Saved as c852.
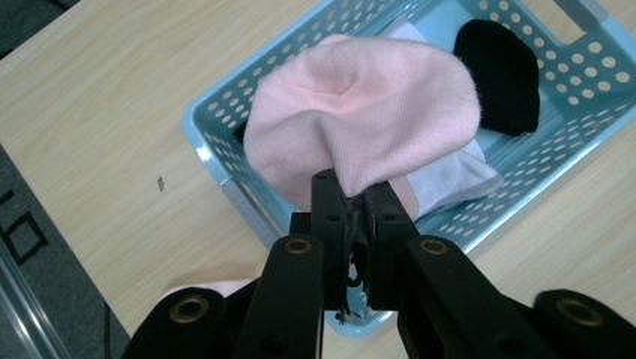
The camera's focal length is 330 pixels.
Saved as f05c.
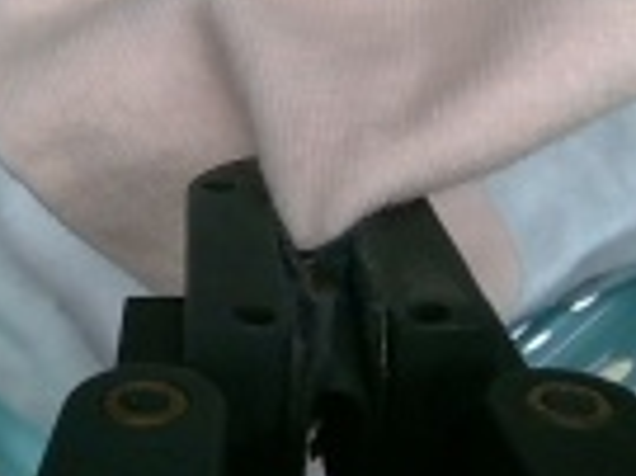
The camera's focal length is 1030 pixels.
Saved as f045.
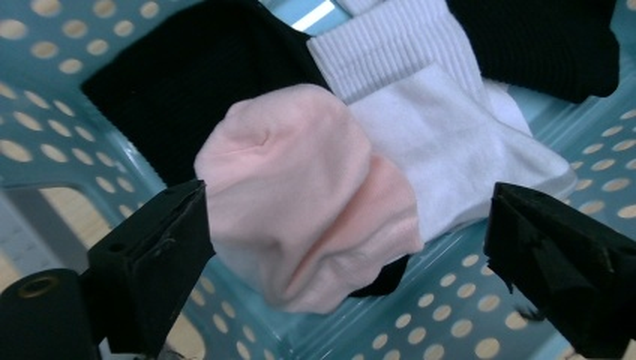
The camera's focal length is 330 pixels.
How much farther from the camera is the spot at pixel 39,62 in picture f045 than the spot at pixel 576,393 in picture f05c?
5.8 cm

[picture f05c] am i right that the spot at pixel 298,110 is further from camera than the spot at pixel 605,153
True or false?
false

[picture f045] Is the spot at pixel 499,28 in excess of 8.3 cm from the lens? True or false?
true

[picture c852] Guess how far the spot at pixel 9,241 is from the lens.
97.1 cm

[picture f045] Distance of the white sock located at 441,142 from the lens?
15.7 cm

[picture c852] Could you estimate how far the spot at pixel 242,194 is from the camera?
23.6 cm

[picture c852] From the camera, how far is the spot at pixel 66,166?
33.3 cm

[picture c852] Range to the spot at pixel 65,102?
34.0 cm

